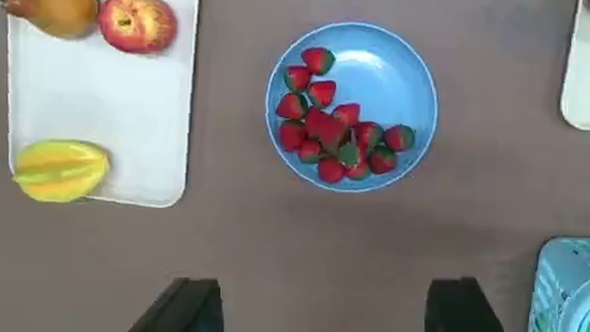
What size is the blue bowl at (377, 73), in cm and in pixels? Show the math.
True span ≈ 19.9 cm
Edge pixels: (265, 107), (437, 107)
Apparent span = 437 - 265 = 172 px
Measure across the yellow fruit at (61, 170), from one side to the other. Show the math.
True span ≈ 7.1 cm
Edge pixels: (61, 141), (61, 202)
Apparent span = 202 - 141 = 61 px
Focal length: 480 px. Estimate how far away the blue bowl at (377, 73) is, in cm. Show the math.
Depth = focal length · true span / apparent span = 480 · 19.9 / 172 = 55.5 cm
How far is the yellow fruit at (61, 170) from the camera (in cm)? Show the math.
Depth = focal length · true span / apparent span = 480 · 7.1 / 61 = 55.9 cm
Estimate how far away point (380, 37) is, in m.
0.548
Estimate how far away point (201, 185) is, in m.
0.602
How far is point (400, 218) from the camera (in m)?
0.604
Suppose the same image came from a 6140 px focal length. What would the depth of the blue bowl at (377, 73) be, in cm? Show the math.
Depth = focal length · true span / apparent span = 6140 · 19.9 / 172 = 710.4 cm
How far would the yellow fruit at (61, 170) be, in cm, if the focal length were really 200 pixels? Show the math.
Depth = focal length · true span / apparent span = 200 · 7.1 / 61 = 23.3 cm
